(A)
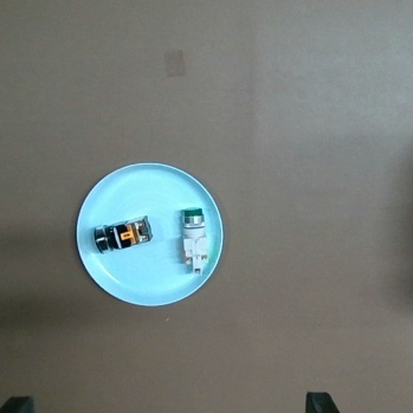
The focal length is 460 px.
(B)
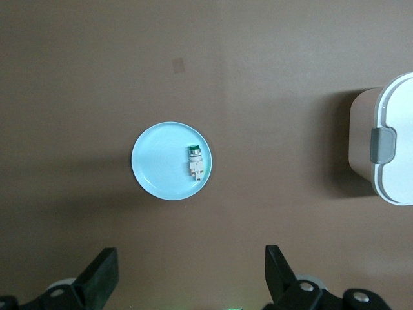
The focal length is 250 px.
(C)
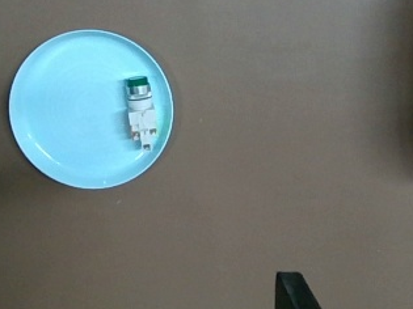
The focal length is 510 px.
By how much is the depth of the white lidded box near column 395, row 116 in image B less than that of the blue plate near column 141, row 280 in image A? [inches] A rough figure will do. 7 inches.
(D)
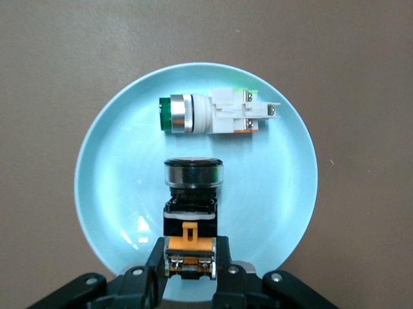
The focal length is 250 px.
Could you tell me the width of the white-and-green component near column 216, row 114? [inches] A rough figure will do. 1 inch.
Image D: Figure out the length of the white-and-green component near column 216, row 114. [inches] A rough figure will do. 3 inches.
